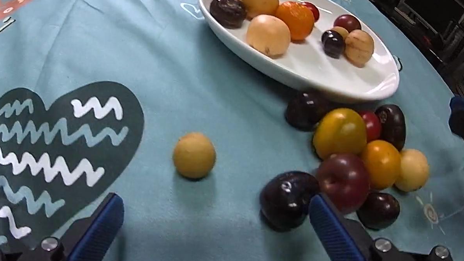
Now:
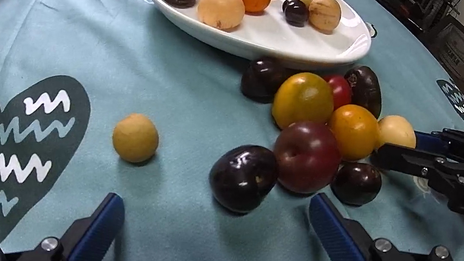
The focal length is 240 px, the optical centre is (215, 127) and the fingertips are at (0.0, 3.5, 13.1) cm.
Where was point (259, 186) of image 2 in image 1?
[304, 208]
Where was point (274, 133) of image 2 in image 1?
[313, 160]
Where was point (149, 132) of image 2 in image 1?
[210, 152]
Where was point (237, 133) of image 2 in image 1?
[282, 158]
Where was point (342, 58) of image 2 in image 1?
[374, 95]
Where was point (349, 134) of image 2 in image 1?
[377, 167]
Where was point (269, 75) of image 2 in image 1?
[314, 108]
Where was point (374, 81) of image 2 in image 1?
[401, 120]
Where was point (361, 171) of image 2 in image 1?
[383, 200]
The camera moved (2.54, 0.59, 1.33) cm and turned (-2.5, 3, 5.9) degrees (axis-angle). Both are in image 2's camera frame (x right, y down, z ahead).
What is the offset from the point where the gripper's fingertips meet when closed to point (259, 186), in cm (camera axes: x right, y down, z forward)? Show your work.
Same point in image 1: (304, 208)
Lens distortion: too large to triangulate
Depth ≈ 10.9 cm
Right of the camera ≈ 2.1 cm
Down from the camera ≈ 2.8 cm
Offset = (right, down, depth) - fingertips = (2.1, 2.8, 10.9) - (0.0, 3.5, 13.1) = (2.1, -0.7, -2.2) cm
Between the fingers? maybe
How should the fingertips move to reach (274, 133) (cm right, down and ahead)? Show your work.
Same point in image 1: (313, 160)
Lens distortion: too large to triangulate
Depth ≈ 15.3 cm
Right of the camera = (x - centre x) · depth / focal length = (274 - 215) · 15.3 / 240 = 3.8 cm
Down from the camera = (y - centre y) · depth / focal length = (133 - 127) · 15.3 / 240 = 0.4 cm
Offset = (right, down, depth) - fingertips = (3.8, 0.4, 15.3) - (0.0, 3.5, 13.1) = (3.8, -3.1, 2.2) cm
Between the fingers? no
